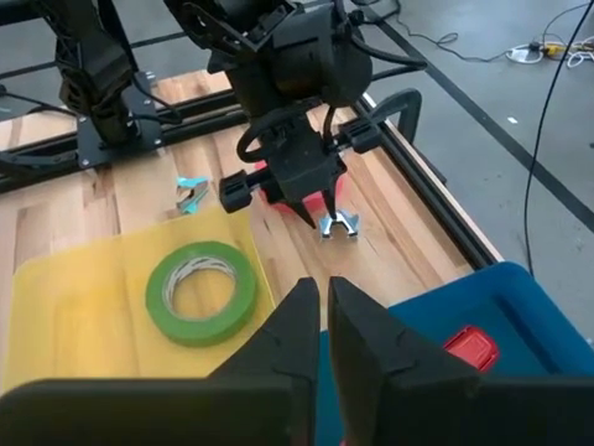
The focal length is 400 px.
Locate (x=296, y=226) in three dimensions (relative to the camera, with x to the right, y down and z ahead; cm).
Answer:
(-0.1, 0.4, 51.9)

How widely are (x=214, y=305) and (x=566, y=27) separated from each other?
111.15 inches

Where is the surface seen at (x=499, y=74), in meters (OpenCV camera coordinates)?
(1.067, -0.780, 2.141)

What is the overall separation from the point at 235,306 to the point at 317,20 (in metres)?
0.283

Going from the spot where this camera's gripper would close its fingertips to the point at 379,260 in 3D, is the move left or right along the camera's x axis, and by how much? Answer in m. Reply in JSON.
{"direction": "right", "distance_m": 0.091}

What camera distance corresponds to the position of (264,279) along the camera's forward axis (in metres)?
0.457

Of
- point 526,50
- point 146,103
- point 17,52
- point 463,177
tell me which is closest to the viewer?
point 146,103

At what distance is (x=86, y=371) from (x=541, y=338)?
0.464 m

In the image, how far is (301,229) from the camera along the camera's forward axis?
516mm

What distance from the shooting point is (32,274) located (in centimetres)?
42.3

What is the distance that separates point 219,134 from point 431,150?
139.7cm

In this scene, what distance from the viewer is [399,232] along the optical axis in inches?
19.97

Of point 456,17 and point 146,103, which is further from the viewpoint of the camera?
point 456,17

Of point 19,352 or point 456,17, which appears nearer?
point 19,352

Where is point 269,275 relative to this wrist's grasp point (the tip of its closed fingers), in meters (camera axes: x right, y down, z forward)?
(-0.041, 0.043, 0.369)

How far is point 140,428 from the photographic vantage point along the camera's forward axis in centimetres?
3.5

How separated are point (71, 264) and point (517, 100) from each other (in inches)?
85.04

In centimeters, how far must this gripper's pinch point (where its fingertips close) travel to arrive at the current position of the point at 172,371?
35.8

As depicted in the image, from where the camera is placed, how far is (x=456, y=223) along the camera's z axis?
496mm

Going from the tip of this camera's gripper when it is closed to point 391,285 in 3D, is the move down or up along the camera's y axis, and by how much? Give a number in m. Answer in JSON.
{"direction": "down", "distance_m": 0.053}

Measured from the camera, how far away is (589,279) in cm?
139.9

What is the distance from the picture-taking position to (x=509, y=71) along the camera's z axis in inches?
85.00

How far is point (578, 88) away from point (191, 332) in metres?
2.364

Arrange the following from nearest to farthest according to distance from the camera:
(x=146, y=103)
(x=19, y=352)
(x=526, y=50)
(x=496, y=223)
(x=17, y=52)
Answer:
(x=19, y=352) → (x=146, y=103) → (x=496, y=223) → (x=526, y=50) → (x=17, y=52)

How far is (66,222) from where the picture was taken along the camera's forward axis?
0.539m

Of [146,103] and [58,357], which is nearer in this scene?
[58,357]

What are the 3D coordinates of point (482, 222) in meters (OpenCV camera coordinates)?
(0.713, -0.002, 1.563)
